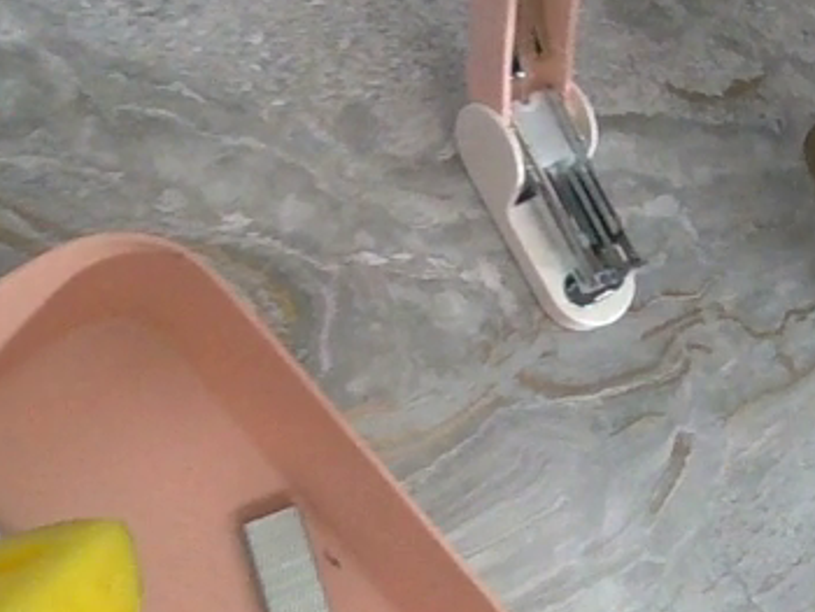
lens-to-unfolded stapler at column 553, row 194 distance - 0.230 m
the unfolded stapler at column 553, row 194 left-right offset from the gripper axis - right by 0.017 m
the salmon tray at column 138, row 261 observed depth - 0.170 m
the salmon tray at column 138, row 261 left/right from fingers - left by 0.065 m
